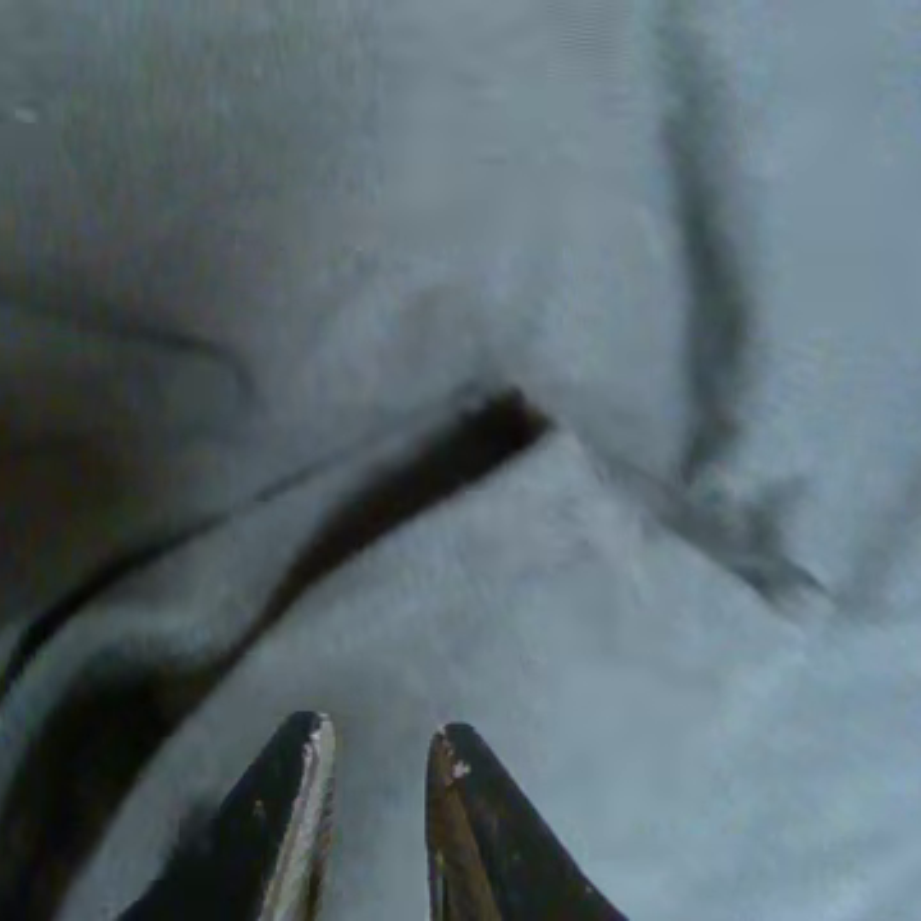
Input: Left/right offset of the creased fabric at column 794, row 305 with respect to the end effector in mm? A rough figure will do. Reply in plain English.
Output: The left/right displacement of the creased fabric at column 794, row 305 relative to the tool tip is 85 mm right.
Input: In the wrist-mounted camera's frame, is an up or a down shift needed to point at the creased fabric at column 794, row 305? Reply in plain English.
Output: To face the creased fabric at column 794, row 305 head-on, the arm should shift in its camera frame up.
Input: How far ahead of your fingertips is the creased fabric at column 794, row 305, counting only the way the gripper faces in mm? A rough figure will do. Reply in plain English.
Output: The remaining forward travel before the fingers are even with the creased fabric at column 794, row 305 is 100 mm.
